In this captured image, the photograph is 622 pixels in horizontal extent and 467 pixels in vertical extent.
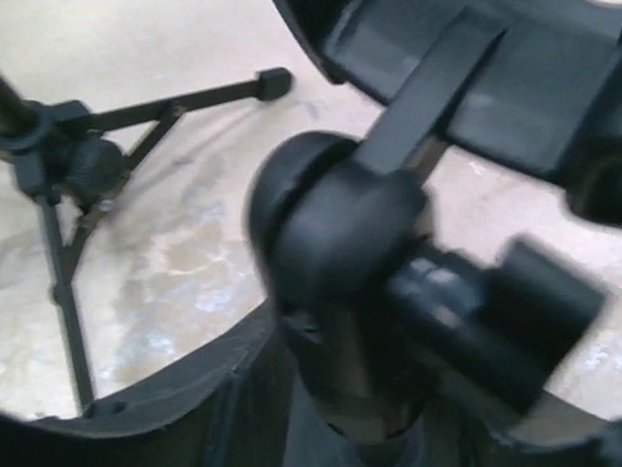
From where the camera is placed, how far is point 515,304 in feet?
0.226

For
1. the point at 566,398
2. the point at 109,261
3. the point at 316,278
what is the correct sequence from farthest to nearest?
1. the point at 109,261
2. the point at 566,398
3. the point at 316,278

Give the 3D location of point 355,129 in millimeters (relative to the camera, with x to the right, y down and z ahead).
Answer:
(24, -54, 287)

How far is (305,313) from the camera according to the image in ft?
0.282

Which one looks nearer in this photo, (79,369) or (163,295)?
(79,369)

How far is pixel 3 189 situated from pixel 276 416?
23.4cm

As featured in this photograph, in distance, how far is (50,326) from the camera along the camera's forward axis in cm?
25.9

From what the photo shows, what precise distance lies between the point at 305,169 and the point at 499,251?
18.3 cm

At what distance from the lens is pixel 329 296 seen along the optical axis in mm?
80

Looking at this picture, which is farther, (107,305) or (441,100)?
(107,305)

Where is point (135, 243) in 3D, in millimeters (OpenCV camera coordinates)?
(-81, 5, 273)

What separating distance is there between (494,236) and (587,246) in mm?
44

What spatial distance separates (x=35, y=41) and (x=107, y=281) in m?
0.167

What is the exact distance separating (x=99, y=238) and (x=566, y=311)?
0.813 ft

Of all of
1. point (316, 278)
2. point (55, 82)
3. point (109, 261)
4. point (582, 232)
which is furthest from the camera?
point (55, 82)

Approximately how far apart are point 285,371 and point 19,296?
0.186 m

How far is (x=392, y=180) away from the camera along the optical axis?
0.267 feet

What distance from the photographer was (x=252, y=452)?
0.099 metres

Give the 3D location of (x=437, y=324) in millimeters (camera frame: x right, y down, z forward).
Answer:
(18, 13, 76)

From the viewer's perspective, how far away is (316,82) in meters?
0.303

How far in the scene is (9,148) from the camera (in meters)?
0.215

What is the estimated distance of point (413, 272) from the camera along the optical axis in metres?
0.080

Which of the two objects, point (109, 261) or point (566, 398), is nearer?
point (566, 398)
